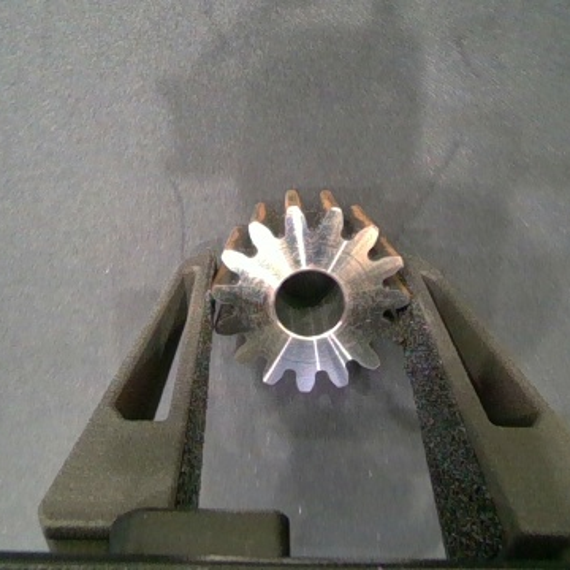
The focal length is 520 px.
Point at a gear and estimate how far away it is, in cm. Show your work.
Location: (309, 309)
Endpoints: (266, 383), (343, 217)
Apparent size = sqrt((343 - 266)**2 + (383 - 217)**2) = 183 px
True size ~ 4.3 cm
Depth = focal length * true size / apparent size = 520 * 4.3 / 183 = 12.2 cm
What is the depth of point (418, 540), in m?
0.163
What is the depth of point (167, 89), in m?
0.124
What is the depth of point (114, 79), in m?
0.123
